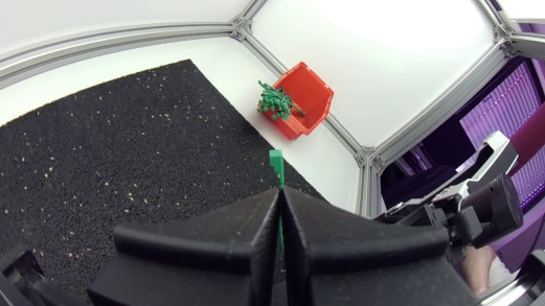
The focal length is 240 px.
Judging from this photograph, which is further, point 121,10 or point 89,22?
point 121,10

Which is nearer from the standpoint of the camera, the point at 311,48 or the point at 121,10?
the point at 121,10

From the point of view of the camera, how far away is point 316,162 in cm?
64.6

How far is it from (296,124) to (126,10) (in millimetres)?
470

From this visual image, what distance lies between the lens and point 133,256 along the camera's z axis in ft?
0.13

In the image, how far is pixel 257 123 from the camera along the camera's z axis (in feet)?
1.87

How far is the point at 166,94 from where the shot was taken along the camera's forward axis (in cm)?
40.6

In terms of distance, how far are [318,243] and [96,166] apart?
0.32m

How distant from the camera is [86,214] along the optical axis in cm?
21.0

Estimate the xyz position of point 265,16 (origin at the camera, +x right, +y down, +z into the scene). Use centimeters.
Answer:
(-3.0, -49.3, 75.6)

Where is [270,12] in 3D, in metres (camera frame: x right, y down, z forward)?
(-0.011, -0.503, 0.743)

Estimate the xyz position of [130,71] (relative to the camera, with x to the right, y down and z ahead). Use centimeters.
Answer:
(-28.0, -15.1, 38.3)

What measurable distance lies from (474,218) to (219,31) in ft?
2.62

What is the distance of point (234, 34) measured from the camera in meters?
0.77

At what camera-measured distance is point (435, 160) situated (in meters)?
1.71

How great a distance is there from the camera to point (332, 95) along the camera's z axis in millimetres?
674

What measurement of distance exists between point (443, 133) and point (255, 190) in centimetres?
195.0

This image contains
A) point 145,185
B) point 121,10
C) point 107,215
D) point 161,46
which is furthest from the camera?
point 161,46

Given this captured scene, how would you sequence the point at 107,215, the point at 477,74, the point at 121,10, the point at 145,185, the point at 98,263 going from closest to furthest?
the point at 98,263
the point at 107,215
the point at 145,185
the point at 121,10
the point at 477,74

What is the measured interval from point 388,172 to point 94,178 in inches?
49.57

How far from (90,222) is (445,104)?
947 mm

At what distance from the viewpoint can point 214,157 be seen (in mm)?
406

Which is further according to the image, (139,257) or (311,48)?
(311,48)
